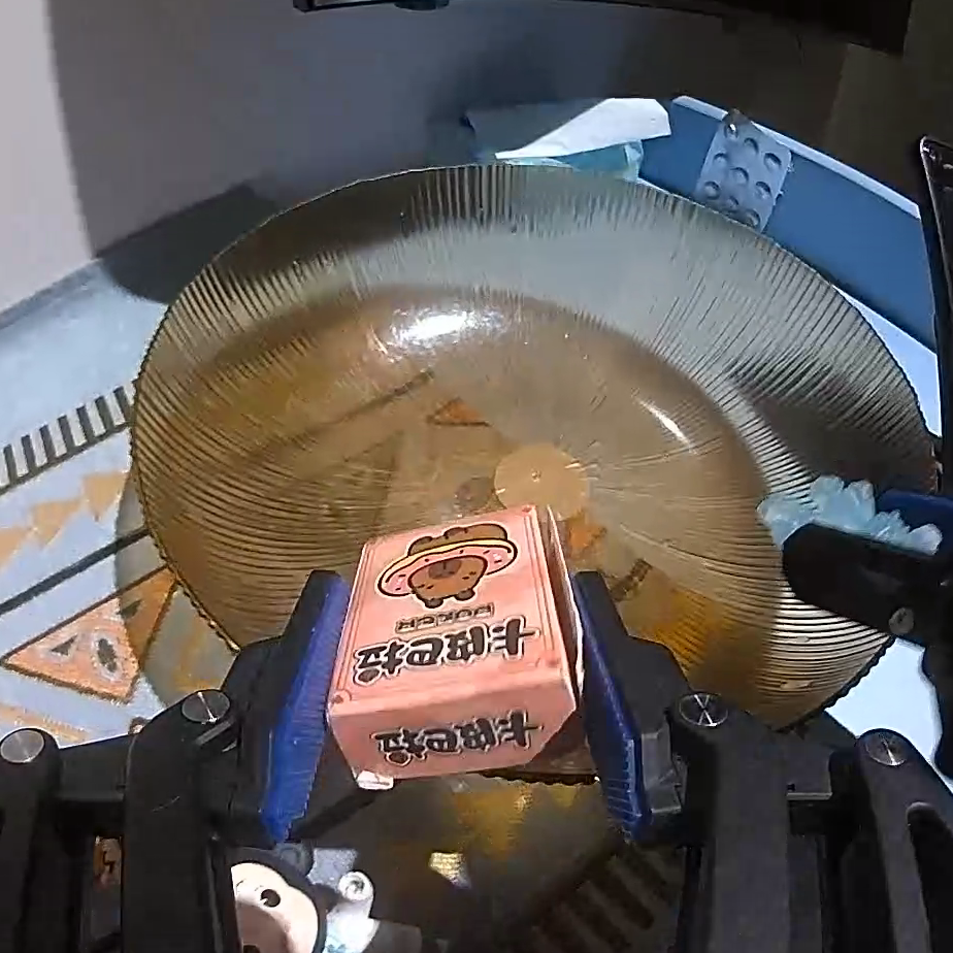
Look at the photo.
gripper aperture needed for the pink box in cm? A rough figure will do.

4

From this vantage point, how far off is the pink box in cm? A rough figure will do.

9

